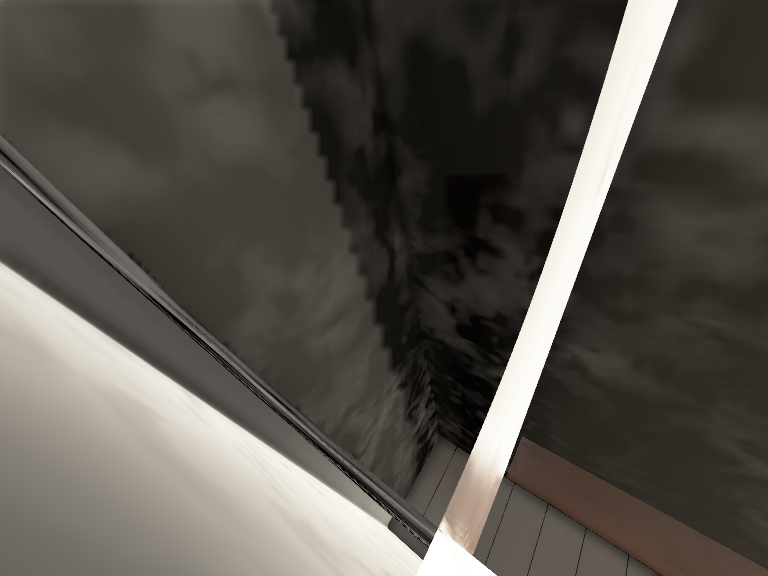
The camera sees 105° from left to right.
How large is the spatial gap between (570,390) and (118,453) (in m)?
0.26

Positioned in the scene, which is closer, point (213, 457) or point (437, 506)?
point (213, 457)

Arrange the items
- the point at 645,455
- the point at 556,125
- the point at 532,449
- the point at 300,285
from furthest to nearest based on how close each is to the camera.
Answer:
1. the point at 532,449
2. the point at 645,455
3. the point at 300,285
4. the point at 556,125

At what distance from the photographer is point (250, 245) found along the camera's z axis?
12.1 centimetres

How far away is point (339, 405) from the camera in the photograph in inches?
8.48

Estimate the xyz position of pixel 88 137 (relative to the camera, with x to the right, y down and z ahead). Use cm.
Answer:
(-7.6, -3.9, 7.6)

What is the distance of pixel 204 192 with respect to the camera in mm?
101

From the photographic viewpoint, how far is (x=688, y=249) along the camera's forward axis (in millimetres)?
121

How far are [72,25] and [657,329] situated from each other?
0.795ft

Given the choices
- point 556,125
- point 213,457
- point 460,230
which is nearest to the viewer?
point 213,457

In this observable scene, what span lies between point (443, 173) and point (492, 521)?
0.49m

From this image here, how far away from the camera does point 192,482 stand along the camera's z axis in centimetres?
4.5

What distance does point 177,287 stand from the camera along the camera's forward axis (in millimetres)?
104

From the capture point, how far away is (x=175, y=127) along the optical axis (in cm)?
9.0

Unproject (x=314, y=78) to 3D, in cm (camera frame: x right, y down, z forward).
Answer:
(-2.9, -8.6, 12.1)

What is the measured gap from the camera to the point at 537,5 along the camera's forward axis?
3.92 inches

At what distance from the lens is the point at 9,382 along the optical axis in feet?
0.10

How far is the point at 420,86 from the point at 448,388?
0.31 metres

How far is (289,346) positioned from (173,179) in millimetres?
92

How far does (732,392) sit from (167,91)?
27.2 cm

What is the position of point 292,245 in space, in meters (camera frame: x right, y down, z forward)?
(-0.043, -0.020, 0.138)

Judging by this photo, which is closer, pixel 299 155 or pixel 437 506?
pixel 299 155

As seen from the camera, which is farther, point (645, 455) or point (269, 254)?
point (645, 455)
